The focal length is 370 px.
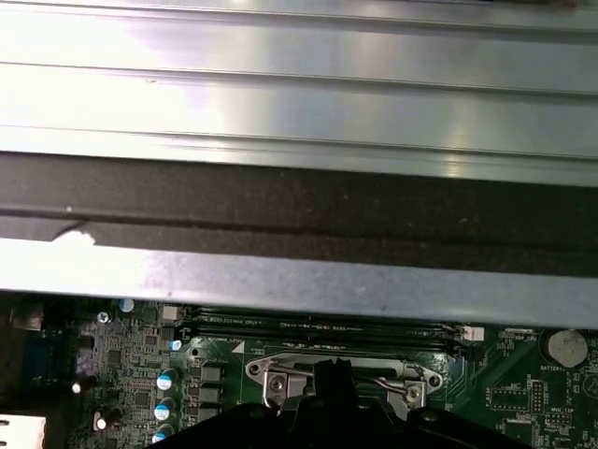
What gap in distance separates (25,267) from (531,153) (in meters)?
0.25

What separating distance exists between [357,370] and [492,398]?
73 mm

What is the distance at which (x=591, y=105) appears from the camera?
0.731 ft

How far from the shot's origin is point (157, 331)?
0.19 m

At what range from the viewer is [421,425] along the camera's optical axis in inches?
3.98

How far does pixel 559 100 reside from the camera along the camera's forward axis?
22.3 centimetres

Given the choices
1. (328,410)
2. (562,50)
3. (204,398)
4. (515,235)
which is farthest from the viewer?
(562,50)

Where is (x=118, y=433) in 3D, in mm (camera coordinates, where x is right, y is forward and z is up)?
(-94, 192, -106)

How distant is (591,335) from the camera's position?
19.3 cm

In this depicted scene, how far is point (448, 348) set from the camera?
0.19 m

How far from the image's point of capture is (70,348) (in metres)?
0.20

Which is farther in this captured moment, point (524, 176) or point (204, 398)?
point (524, 176)

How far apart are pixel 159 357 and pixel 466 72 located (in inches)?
9.55

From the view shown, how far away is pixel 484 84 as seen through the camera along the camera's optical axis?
0.22 m

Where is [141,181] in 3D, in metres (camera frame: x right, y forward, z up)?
(-0.021, 0.049, 0.007)

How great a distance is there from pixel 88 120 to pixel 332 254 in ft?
0.78

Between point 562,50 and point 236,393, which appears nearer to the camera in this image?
point 236,393

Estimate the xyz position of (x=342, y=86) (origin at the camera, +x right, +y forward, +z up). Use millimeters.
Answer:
(28, 226, 89)

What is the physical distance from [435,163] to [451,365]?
0.384 ft

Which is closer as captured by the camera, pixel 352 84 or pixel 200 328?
pixel 200 328

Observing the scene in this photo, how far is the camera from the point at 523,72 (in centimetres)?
22.3

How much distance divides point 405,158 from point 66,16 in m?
0.23

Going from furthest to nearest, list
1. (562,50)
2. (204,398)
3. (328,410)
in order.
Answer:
(562,50) > (204,398) > (328,410)
